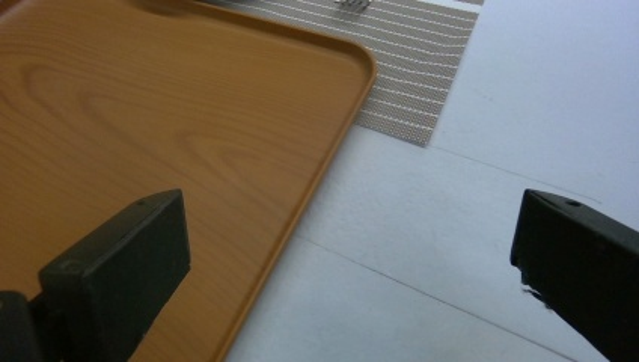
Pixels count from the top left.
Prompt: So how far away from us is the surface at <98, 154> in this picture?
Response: Its depth is about 22.8 cm.

